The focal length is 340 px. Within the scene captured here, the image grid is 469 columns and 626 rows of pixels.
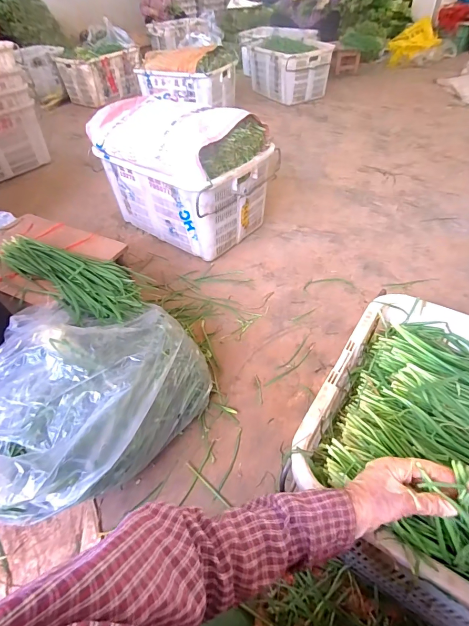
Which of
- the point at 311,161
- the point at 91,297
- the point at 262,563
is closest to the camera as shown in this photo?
the point at 262,563

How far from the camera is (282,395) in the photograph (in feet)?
3.29

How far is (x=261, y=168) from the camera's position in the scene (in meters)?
1.37

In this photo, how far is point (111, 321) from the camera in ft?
2.98

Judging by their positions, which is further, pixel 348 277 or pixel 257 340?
pixel 348 277

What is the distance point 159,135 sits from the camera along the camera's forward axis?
1.19 metres

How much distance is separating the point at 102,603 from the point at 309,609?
0.61m

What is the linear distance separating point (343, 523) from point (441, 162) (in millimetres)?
2405

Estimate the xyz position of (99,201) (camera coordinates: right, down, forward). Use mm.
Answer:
(-793, -657, 2013)

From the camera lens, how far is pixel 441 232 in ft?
5.41

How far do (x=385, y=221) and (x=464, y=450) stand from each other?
1.40 m

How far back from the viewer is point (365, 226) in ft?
5.53

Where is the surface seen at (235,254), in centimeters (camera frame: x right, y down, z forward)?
(0.6, -26.1, 152.6)

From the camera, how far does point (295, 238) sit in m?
1.60

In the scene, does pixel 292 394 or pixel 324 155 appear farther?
pixel 324 155

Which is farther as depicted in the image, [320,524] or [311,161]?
[311,161]

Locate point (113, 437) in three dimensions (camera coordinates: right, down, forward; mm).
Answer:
(-245, 253, 695)

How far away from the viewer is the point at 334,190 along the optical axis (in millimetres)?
1952

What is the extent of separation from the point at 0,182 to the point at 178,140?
66.66 inches

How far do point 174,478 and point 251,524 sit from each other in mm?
537

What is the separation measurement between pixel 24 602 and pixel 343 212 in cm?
186.1

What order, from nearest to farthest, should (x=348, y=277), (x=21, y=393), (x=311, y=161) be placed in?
(x=21, y=393) < (x=348, y=277) < (x=311, y=161)

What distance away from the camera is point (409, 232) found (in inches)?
64.85
